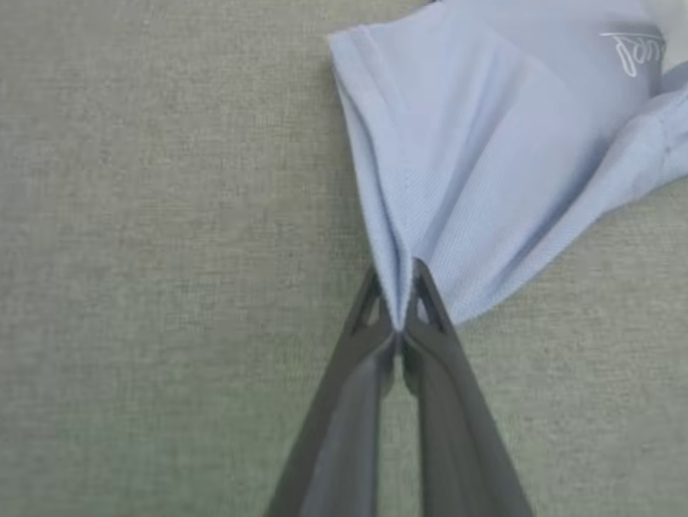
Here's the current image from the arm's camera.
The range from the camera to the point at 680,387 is 133 mm.
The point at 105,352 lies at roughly 132 mm from the camera.
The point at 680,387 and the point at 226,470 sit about 150 mm from each other.
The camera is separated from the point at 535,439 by 126 mm.
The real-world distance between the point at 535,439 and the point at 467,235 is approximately 68 mm.
